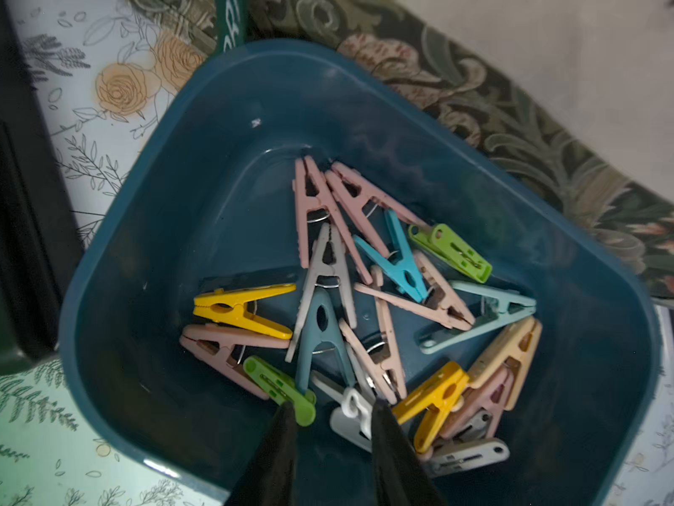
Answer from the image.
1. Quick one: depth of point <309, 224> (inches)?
6.5 in
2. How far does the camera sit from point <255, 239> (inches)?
6.5 in
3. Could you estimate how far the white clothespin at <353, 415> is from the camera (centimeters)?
16.3 cm
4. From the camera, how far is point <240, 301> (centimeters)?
15.4 cm
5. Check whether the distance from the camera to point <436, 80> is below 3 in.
nope
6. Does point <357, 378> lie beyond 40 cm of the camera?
nope
